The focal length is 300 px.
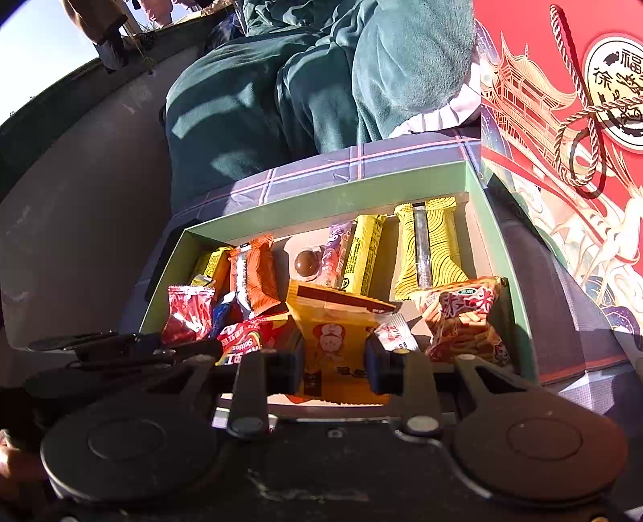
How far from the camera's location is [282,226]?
1.226 feet

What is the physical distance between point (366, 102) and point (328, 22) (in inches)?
21.83

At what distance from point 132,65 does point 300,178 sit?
1161mm

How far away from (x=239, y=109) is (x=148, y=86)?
1.00 metres

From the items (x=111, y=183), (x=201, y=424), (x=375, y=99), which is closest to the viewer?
(x=201, y=424)

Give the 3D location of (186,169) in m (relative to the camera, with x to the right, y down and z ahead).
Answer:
(-0.321, -0.201, 0.574)

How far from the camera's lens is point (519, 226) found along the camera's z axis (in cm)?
27.1

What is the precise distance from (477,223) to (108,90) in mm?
1354

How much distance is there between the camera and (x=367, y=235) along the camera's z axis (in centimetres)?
30.6

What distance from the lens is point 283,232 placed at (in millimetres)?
381

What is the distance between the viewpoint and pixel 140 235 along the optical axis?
1.03 meters

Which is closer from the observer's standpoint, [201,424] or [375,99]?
[201,424]

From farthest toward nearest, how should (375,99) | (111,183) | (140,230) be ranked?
1. (140,230)
2. (111,183)
3. (375,99)

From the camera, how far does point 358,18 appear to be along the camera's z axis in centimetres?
45.9

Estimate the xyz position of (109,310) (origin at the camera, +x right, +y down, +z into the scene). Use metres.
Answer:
(-0.805, 0.176, 0.845)

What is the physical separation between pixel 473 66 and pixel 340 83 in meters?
0.27

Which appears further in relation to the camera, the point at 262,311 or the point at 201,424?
the point at 262,311

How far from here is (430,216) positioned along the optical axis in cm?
29.1

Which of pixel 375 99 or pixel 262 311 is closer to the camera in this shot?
pixel 262 311

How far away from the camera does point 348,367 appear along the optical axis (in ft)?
0.44

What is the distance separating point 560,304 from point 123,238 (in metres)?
1.27

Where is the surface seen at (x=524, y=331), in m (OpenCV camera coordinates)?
(0.127, 0.046, 0.165)

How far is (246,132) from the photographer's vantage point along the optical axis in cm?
55.0
